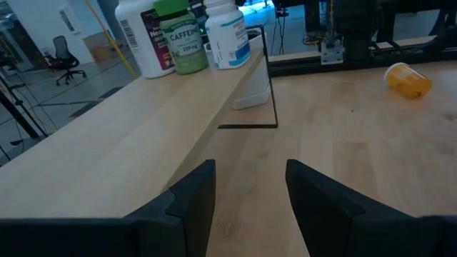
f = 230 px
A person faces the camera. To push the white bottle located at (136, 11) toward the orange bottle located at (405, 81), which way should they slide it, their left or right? Left.
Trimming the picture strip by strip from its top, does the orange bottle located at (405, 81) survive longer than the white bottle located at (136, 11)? Yes.
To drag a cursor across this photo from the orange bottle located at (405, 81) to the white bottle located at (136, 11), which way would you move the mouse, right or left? Left.
